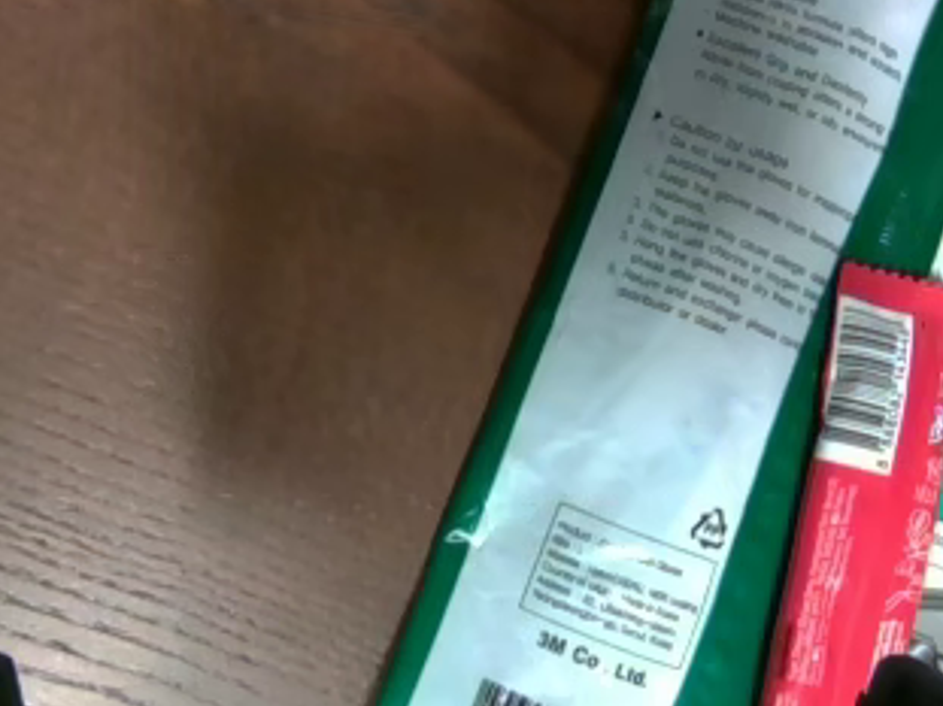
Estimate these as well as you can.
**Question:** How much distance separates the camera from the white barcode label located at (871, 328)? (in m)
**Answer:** Roughly 0.195 meters.

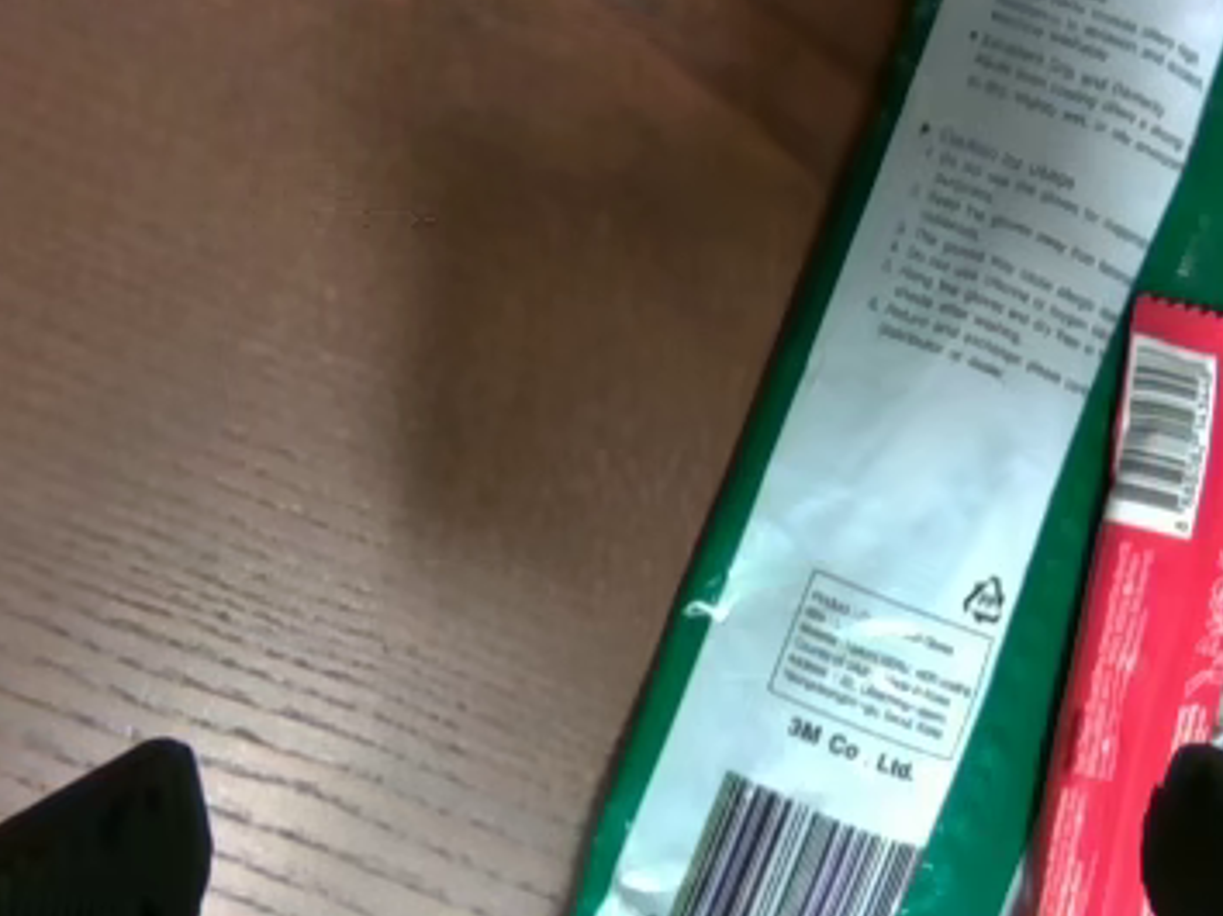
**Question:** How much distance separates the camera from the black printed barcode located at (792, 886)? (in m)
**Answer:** Roughly 0.191 meters.

